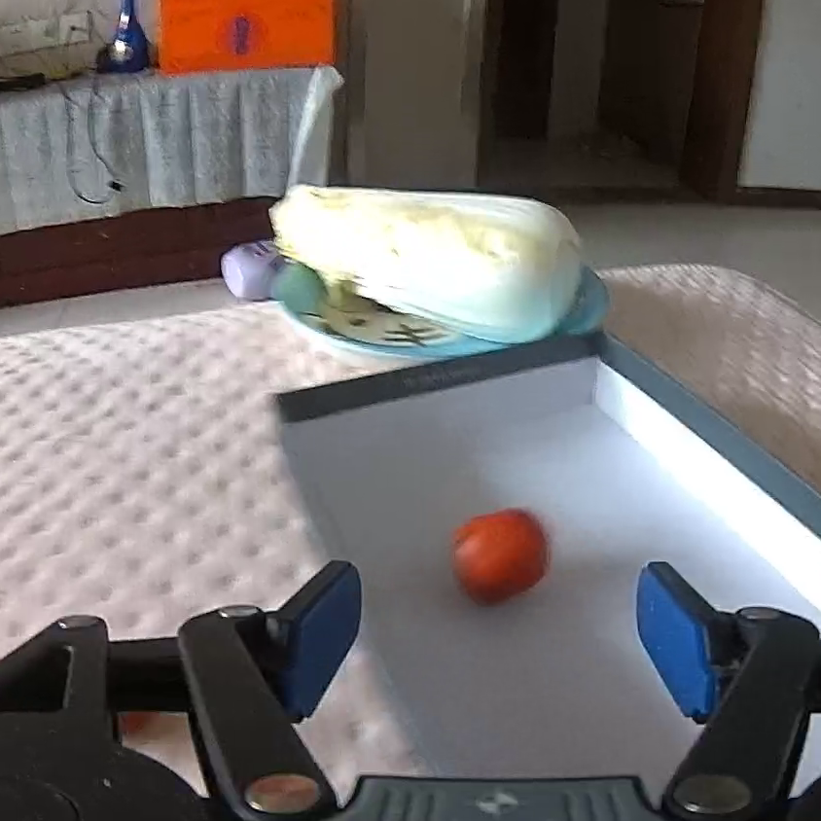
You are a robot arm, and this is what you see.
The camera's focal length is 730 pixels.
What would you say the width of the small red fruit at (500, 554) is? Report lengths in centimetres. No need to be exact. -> Around 4 cm, I'd say.
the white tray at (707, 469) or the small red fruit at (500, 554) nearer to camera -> The closer one is the small red fruit.
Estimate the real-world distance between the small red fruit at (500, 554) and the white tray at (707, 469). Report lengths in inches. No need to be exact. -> Approximately 5 in.
